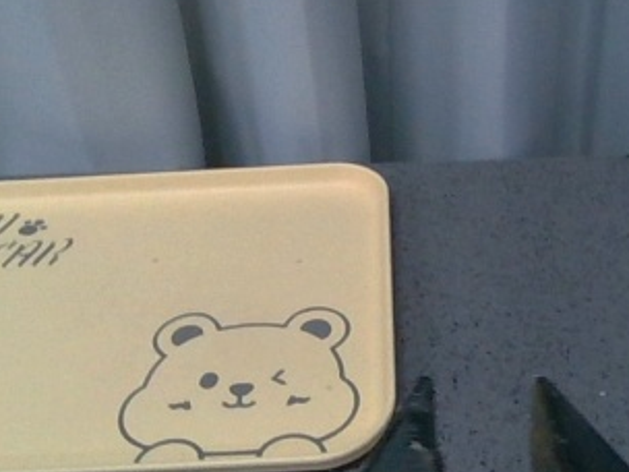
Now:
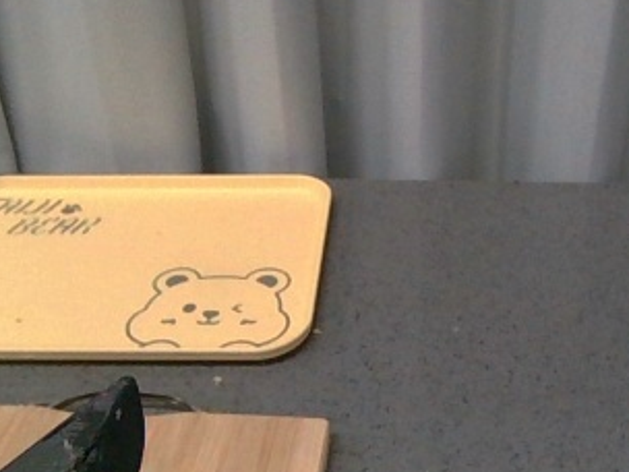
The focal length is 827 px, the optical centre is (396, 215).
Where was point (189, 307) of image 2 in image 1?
[208, 379]
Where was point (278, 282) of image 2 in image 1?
[332, 330]
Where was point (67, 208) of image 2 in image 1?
[26, 226]
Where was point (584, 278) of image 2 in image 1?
out of view
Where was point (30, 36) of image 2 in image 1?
out of view
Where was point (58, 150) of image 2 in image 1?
[12, 144]
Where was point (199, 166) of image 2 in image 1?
[202, 156]
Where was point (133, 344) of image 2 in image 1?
[131, 449]
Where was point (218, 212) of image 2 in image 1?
[233, 222]
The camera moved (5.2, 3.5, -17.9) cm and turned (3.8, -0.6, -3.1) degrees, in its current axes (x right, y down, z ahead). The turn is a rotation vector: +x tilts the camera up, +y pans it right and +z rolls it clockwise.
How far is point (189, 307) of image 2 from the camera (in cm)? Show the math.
Match in image 1: (208, 379)
Lens distortion: small
With the camera's turn undone = (208, 379) rotated by (-3.8, 0.6, 3.1) degrees = (204, 426)
Disparity in y = 426 - 307 = 119 px
Pixels from centre = 426 - 215 = 211 px
Depth = (focal length * move down - pixels from centre * move ahead) / disparity = (827 * 3.5 - 211 * (-17.9)) / 119 = (2894.5 - (-3776.9)) / 119 = 6671.4 / 119 = 56.1 cm
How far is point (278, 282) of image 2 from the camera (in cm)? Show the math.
Match in image 1: (332, 330)
Lens distortion: small
With the camera's turn undone = (332, 330) rotated by (-3.8, 0.6, 3.1) degrees = (332, 383)
Disparity in y = 383 - 282 = 101 px
Pixels from centre = 383 - 215 = 168 px
Depth = (focal length * move down - pixels from centre * move ahead) / disparity = (827 * 3.5 - 168 * (-17.9)) / 101 = (2894.5 - (-3007.2)) / 101 = 5901.7 / 101 = 58.4 cm
